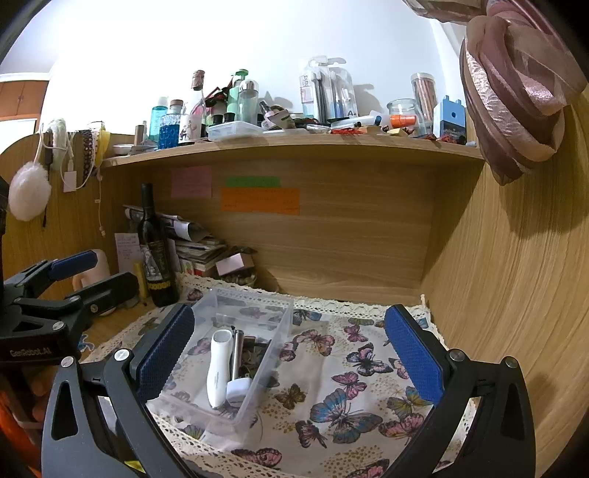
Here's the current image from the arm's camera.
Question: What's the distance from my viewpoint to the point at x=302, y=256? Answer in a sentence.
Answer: Along the camera's viewing axis, the point at x=302, y=256 is 22.0 in out.

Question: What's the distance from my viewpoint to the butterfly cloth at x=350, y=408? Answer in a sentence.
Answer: Looking through the camera, the butterfly cloth at x=350, y=408 is about 9.6 in away.

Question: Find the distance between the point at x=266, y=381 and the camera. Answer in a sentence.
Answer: From the viewpoint of this photo, the point at x=266, y=381 is 11.6 in away.

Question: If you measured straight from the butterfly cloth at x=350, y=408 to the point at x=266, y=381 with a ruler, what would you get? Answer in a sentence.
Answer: The 3D distance between the butterfly cloth at x=350, y=408 and the point at x=266, y=381 comes to 5.1 in.

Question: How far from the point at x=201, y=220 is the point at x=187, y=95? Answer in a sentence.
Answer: distance from the point at x=187, y=95 to the point at x=201, y=220 is roughly 15.7 in

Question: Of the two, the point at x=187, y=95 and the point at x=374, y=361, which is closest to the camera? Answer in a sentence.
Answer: Of the point at x=187, y=95 and the point at x=374, y=361, nearest the camera position is the point at x=374, y=361.

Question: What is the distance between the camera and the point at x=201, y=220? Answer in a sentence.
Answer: In this image, the depth of the point at x=201, y=220 is roughly 23.7 in.

